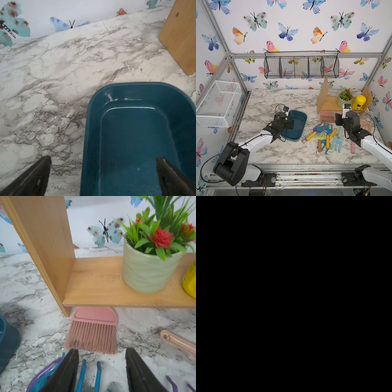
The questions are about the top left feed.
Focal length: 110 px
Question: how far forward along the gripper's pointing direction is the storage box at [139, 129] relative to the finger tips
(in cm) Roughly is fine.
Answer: 11 centimetres

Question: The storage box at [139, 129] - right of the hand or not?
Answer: yes

